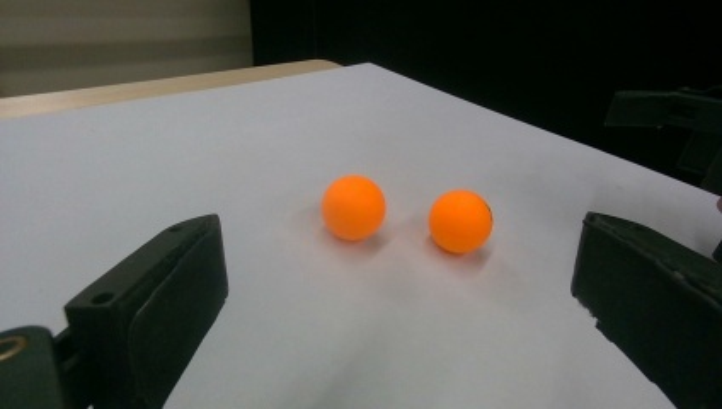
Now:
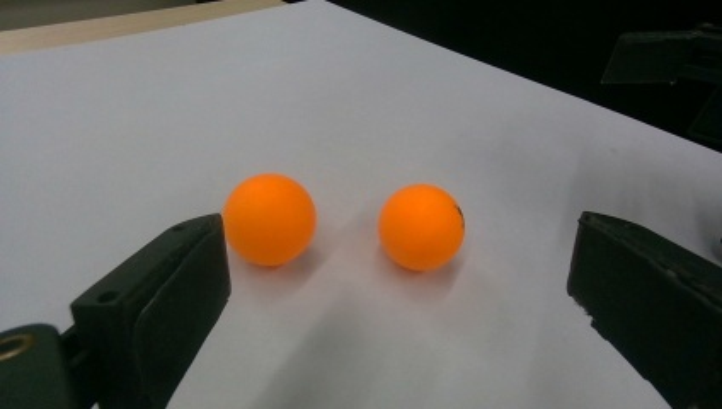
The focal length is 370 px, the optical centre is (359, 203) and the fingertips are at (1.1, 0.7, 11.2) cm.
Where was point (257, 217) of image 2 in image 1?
[347, 202]
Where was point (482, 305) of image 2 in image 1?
[506, 283]
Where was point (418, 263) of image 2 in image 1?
[457, 247]
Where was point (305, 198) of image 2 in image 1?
[379, 194]
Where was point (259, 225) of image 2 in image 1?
[348, 208]
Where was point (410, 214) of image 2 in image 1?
[453, 208]
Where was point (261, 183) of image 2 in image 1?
[349, 181]
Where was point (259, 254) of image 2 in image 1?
[345, 231]
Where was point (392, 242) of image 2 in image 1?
[438, 231]
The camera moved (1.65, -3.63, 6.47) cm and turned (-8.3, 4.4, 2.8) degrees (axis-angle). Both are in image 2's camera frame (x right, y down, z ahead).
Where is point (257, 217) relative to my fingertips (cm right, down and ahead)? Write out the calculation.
In image 1: (347, 202)
Lens distortion: small
With the camera's turn undone = (347, 202) rotated by (8.3, -4.4, -2.8) degrees = (317, 149)
Disparity in y = 149 - 217 = -68 px
Pixels from centre = 149 - 203 = -54 px
Depth = (focal length * move down - pixels from centre * move ahead) / disparity = (370 * (-3.63) - (-54) * 6.47) / (-68) = (-1343.1 - (-349.38)) / (-68) = -993.72 / (-68) = 14.6 cm
Right of the camera = (x - centre x) * depth / focal length = (257 - 359) * 14.6 / 370 = -4.0 cm
Down from the camera = (y - centre y) * depth / focal length = (217 - 203) * 14.6 / 370 = 0.6 cm
From the fingertips = (right, down, depth) - fingertips = (-4.0, 0.6, 14.6) - (1.1, 0.7, 11.2) = (-5.1, -0.1, 3.4) cm
If I closed now, would that point be between the fingertips? no
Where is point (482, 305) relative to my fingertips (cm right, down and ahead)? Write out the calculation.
In image 1: (506, 283)
Lens distortion: small
With the camera's turn undone = (506, 283) rotated by (8.3, -4.4, -2.8) degrees = (474, 221)
Disparity in y = 221 - 305 = -84 px
Pixels from centre = 221 - 203 = 18 px
Depth = (focal length * move down - pixels from centre * move ahead) / disparity = (370 * (-3.63) - 18 * 6.47) / (-84) = (-1343.1 - 116.46) / (-84) = -1459.56 / (-84) = 17.4 cm
Right of the camera = (x - centre x) * depth / focal length = (482 - 359) * 17.4 / 370 = 5.8 cm
Down from the camera = (y - centre y) * depth / focal length = (305 - 203) * 17.4 / 370 = 4.8 cm
From the fingertips = (right, down, depth) - fingertips = (5.8, 4.8, 17.4) - (1.1, 0.7, 11.2) = (4.7, 4.1, 6.2) cm
If I closed now, would that point be between the fingertips? no
